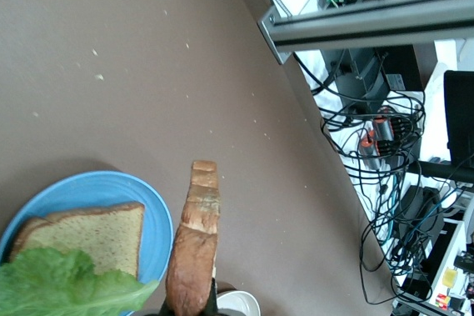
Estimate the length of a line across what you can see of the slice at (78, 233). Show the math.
Actual size: about 13.0 cm
Opposite edges: (23, 227), (140, 240)
Apparent size = sqrt((140 - 23)^2 + (240 - 227)^2) = 118 px
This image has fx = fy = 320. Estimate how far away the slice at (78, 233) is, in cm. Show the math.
Depth = focal length * actual size / apparent size = 320 * 13.0 / 118 = 35.3 cm
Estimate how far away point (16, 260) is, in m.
0.302
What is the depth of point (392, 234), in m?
1.048
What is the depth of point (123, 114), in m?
0.371
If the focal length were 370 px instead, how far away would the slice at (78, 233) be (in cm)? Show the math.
Depth = focal length * actual size / apparent size = 370 * 13.0 / 118 = 40.8 cm
